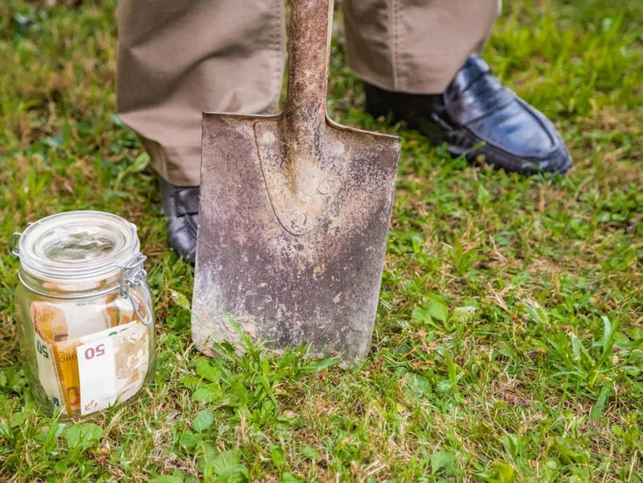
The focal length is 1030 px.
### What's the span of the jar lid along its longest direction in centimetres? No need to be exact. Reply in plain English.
It measures roughly 10 centimeters.

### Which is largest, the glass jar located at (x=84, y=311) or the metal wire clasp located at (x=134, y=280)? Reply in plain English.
It'd be the glass jar.

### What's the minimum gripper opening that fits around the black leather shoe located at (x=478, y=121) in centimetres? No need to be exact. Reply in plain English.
11 centimeters wide.

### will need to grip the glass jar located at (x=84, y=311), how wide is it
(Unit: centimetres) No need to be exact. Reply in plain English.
11 centimeters, roughly.

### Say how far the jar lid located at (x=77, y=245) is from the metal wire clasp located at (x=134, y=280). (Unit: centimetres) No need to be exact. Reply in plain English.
It comes to 6 centimeters.

